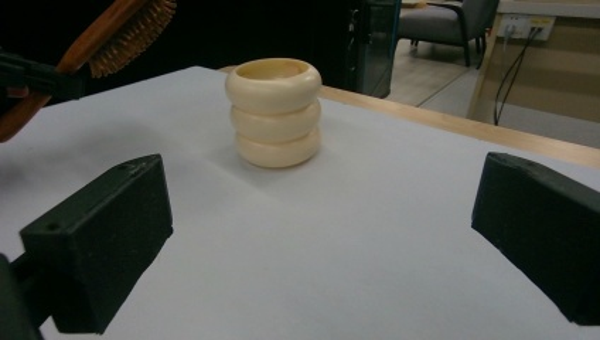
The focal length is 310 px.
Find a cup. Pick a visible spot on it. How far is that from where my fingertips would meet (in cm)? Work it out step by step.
Where the fingertips would meet: at (323, 193), depth ≈ 11.2 cm
Cup: at (275, 111), depth ≈ 30.4 cm
Forward = object depth - fingertip depth = 30.4 - 11.2 = 19.2 cm
Right of the fingertips ≈ -3.2 cm
Down from the fingertips ≈ -6.7 cm
Distance = sqrt(forward^2 + right^2 + down^2) = sqrt(19.2^2 + (-3.2)^2 + (-6.7)^2) = 20.6 cm
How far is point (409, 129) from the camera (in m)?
0.419
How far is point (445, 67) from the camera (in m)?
3.001
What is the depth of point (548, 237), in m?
0.070
